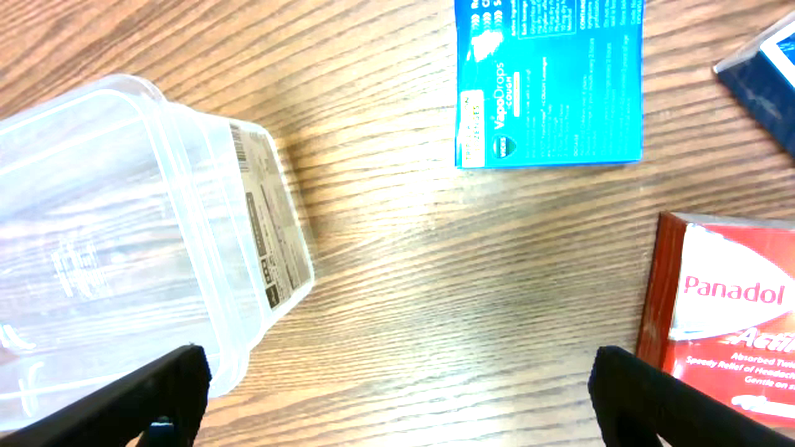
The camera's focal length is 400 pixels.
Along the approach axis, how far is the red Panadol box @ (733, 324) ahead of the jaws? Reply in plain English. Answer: Roughly 6.9 centimetres ahead of the tips.
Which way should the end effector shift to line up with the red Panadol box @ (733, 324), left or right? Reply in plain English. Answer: Hmm, right.
